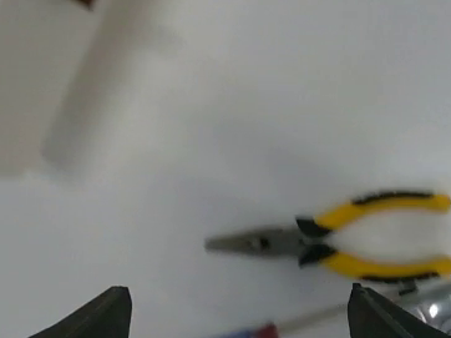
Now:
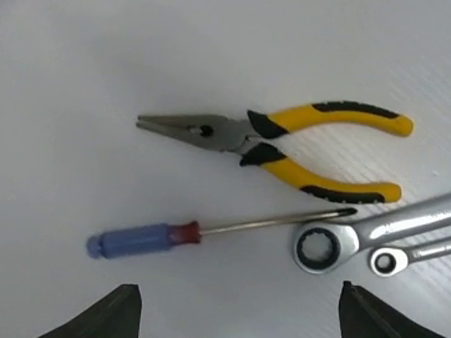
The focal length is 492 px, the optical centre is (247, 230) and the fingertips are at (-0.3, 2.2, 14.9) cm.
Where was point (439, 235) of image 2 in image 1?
out of view
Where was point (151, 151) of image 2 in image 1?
[224, 269]
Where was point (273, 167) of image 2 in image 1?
[328, 263]
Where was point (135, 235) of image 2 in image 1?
out of view
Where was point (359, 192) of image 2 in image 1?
[414, 272]
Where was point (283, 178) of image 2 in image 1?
[340, 271]
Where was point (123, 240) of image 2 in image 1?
out of view
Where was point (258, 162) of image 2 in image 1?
[314, 261]
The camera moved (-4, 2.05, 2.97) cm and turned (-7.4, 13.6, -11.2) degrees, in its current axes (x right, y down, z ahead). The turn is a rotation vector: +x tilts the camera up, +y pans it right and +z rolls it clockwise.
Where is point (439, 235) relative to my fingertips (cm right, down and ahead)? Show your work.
Same point in image 1: out of view, so can't triangulate
Depth ≈ 29.4 cm
Right of the camera = (x - centre x) · depth / focal length = (439 - 247) · 29.4 / 492 = 11.5 cm
Down from the camera = (y - centre y) · depth / focal length = (235 - 230) · 29.4 / 492 = 0.3 cm
From the fingertips = (right, down, depth) - fingertips = (11.5, 0.3, 29.4) - (-0.3, 2.2, 14.9) = (11.8, -1.9, 14.5) cm
Between the fingers? no
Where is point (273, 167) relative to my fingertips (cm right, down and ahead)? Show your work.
Same point in image 1: (328, 263)
Lens distortion: small
Corrected for the turn = (328, 263) rotated by (7.4, -13.6, 11.2) degrees = (209, 203)
Disparity in x = 209 - 273 = -64 px
Pixels from centre = 209 - 247 = -38 px
Depth = (focal length · move right - pixels from centre · move ahead) / disparity = (492 · (-4) - (-38) · 2.97) / (-64) = (-1968 - (-112.86)) / (-64) = -1855.14 / (-64) = 29.0 cm
Right of the camera = (x - centre x) · depth / focal length = (273 - 247) · 29.0 / 492 = 1.5 cm
Down from the camera = (y - centre y) · depth / focal length = (167 - 230) · 29.0 / 492 = -3.7 cm
From the fingertips = (right, down, depth) - fingertips = (1.5, -3.7, 29.0) - (-0.3, 2.2, 14.9) = (1.8, -5.9, 14.1) cm
Between the fingers? no
